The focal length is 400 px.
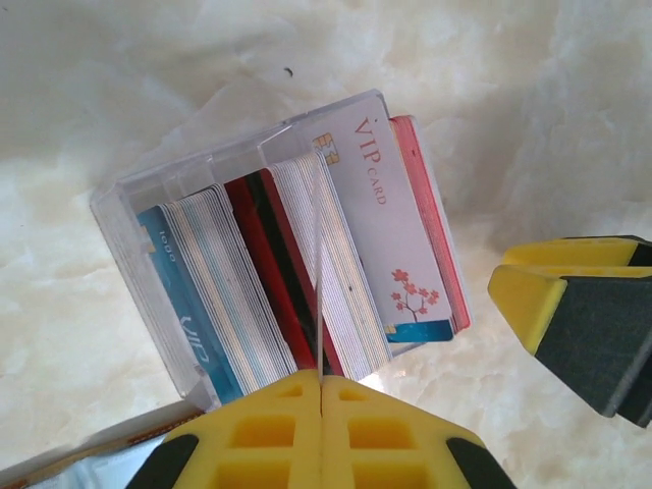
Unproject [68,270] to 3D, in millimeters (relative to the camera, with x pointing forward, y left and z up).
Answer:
(176, 111, -10)

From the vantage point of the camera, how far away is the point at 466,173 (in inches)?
9.38

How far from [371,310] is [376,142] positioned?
0.200 feet

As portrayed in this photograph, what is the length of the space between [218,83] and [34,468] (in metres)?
0.20

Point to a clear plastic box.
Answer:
(133,218)

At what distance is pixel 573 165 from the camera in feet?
0.87

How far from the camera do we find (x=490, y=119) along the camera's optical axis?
0.24 meters

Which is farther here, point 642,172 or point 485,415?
point 642,172

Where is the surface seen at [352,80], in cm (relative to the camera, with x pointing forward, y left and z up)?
(21.1, -1.8, 8.8)

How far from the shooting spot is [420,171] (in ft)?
0.47

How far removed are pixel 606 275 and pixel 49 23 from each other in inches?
9.73

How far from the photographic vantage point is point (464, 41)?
23.0 centimetres

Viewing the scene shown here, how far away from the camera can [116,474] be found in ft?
0.59

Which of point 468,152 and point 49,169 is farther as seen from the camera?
point 468,152

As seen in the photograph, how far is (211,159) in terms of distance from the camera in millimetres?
142

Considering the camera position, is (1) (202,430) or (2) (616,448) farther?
(2) (616,448)

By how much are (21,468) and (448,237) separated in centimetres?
20.9

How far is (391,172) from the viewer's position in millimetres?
142
